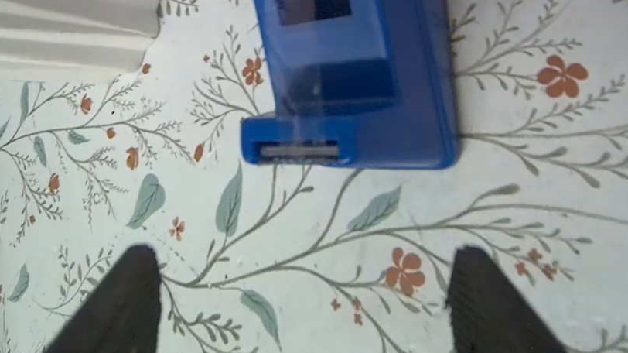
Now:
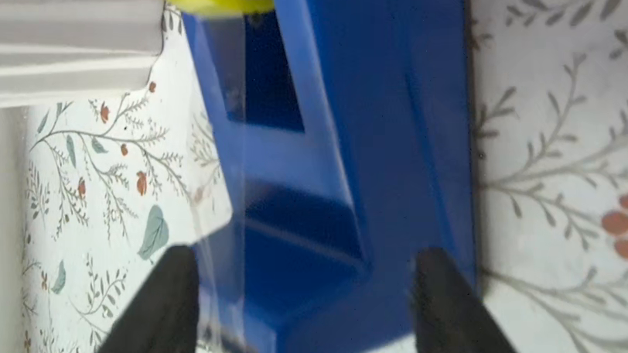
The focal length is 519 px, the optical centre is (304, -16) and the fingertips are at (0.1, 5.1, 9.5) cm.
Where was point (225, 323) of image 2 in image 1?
[305, 133]
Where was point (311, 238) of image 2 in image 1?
[350, 98]
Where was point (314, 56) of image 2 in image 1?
out of view
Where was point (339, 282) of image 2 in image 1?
[382, 108]
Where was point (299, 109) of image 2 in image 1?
out of view
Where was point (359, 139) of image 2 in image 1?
[390, 14]
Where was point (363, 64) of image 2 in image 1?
out of view
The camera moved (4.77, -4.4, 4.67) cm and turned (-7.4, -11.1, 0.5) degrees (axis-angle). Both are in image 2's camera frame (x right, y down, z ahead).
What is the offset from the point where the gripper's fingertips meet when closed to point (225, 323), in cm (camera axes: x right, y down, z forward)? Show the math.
Same point in image 1: (305, 133)
Lens distortion: small
With the camera's turn undone = (305, 133) rotated by (7.4, 11.1, -0.5) degrees = (407, 64)
Parallax in y = 64 - 323 = -259 px
Pixels from centre = 64 - (-16) = 80 px
Depth = (focal length * move down - pixels from centre * move ahead) / parallax = (519 * (-4.4) - 80 * 4.67) / (-259) = (-2283.6 - 373.6) / (-259) = -2657.2 / (-259) = 10.3 cm
Right of the camera ~ -1.6 cm
Down from the camera ~ 6.3 cm
Offset = (right, down, depth) - fingertips = (-1.6, 6.3, 10.3) - (0.1, 5.1, 9.5) = (-1.7, 1.2, 0.8) cm
Would the fingertips close on that exact spot? maybe
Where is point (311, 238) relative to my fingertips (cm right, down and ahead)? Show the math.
Same point in image 1: (350, 98)
Lens distortion: small
With the camera's turn undone = (350, 98) rotated by (7.4, 11.1, -0.5) degrees = (453, 31)
Parallax in y = 31 - 238 = -207 px
Pixels from centre = 31 - (-16) = 47 px
Depth = (focal length * move down - pixels from centre * move ahead) / parallax = (519 * (-4.4) - 47 * 4.67) / (-207) = (-2283.6 - 219.49) / (-207) = -2503.09 / (-207) = 12.1 cm
Right of the camera ~ 0.2 cm
Down from the camera ~ 5.5 cm
Offset = (right, down, depth) - fingertips = (0.2, 5.5, 12.1) - (0.1, 5.1, 9.5) = (0.1, 0.4, 2.6) cm
Would the fingertips close on that exact spot? no
